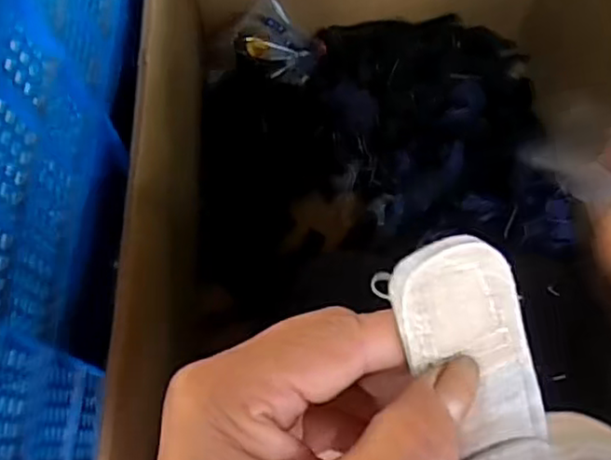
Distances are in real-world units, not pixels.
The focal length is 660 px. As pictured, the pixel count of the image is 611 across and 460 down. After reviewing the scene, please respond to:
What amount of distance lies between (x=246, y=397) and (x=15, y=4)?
13.91 inches

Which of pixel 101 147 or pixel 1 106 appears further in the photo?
pixel 101 147

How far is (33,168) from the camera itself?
45.3cm

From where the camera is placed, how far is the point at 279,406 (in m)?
0.168

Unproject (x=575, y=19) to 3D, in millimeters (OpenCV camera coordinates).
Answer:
(321, -250, 792)

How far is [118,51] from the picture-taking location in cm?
61.6

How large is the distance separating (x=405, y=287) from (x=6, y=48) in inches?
13.39

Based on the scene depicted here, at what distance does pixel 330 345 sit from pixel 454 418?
38mm

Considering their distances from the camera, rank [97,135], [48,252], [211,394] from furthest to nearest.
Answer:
[97,135]
[48,252]
[211,394]

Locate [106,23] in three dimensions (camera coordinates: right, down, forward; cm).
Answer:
(-17.3, -17.9, 57.1)

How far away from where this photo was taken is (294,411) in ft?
0.564

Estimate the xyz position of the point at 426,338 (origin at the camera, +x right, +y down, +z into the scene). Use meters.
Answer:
(0.032, 0.029, 0.180)

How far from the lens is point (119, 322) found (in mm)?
540

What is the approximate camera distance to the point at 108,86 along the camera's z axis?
59.2 cm

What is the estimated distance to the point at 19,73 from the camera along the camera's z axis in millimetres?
426

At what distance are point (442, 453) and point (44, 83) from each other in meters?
0.396

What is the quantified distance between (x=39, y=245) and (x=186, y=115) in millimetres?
362

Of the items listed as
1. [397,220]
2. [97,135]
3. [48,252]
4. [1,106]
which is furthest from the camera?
[397,220]

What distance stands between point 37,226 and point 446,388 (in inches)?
14.35

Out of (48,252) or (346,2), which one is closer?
(48,252)

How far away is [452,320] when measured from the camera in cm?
18.1

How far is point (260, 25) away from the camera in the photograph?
2.885ft
